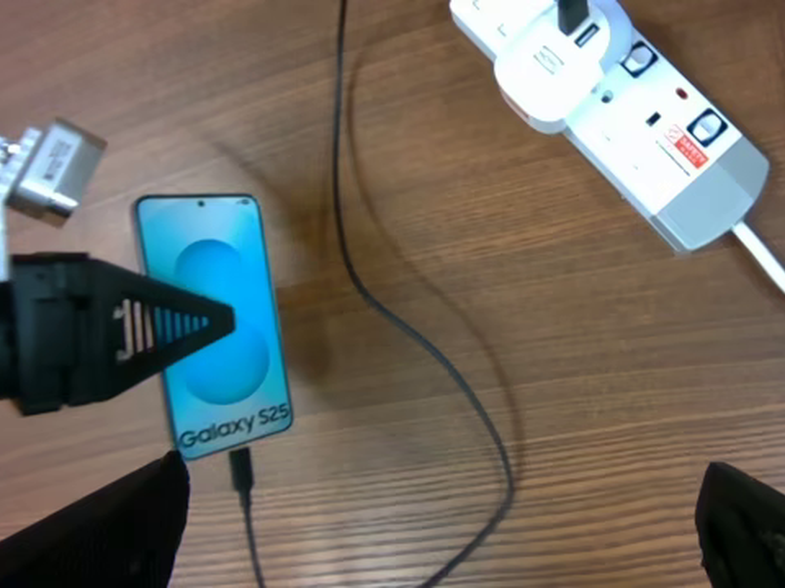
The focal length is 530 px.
what's the forward distance to the phone from the fingertips along the gripper's pointing direction
21.0 cm
Please report the left/right offset of the phone from the gripper.
Left 13.6 cm
